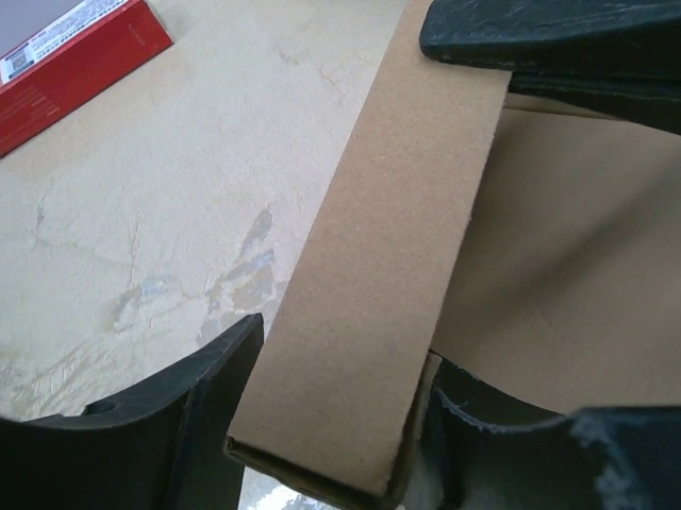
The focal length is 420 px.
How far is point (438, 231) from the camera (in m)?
0.08
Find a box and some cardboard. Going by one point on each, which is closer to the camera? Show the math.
Box: pixel (100, 39), depth ~ 32.3 cm
Cardboard: pixel (327, 401), depth ~ 7.7 cm
Compare the depths: 7.7 < 32.3
Closer to the camera: cardboard
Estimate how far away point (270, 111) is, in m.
0.29
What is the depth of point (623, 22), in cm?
6.9
